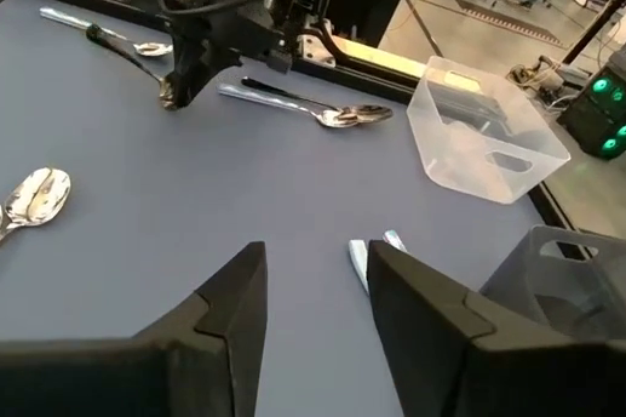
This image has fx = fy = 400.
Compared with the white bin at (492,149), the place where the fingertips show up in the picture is lower.
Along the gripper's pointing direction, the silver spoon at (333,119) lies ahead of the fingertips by 40.9cm.
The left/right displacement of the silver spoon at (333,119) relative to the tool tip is 6.3cm to the right.
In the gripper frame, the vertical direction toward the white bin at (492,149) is down.
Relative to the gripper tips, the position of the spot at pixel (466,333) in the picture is lower.
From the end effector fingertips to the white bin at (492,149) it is 40.1cm.
